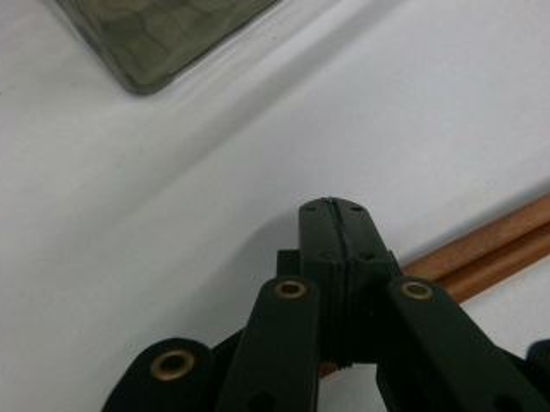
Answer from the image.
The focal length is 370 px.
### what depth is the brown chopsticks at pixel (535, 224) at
11.0 centimeters

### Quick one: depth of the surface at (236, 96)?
13.2 centimeters

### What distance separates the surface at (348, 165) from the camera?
12.1 centimeters

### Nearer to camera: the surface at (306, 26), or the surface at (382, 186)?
The surface at (382, 186)

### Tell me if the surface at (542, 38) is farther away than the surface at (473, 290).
Yes

